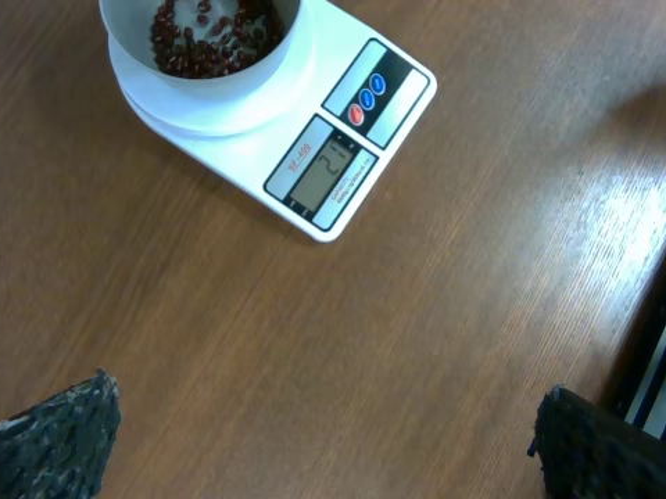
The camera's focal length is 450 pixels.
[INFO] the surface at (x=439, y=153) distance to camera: 0.341 metres.
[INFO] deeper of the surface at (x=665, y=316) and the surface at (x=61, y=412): The surface at (x=665, y=316).
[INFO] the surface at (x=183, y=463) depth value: 0.299 metres.
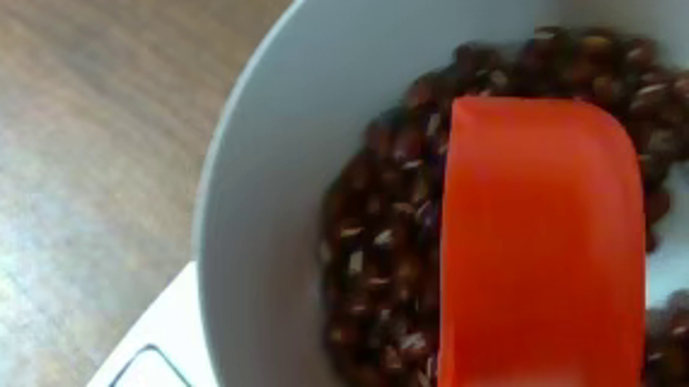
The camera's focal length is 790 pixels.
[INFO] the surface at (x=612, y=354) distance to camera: 0.104 metres.
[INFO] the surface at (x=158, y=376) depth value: 0.209 metres.
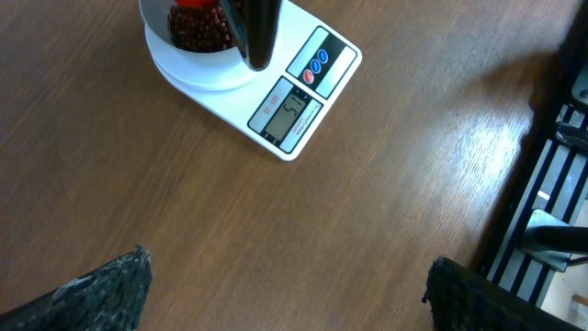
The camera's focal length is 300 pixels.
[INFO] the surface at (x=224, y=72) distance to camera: 0.301 metres.
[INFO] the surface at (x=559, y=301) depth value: 0.308 metres.
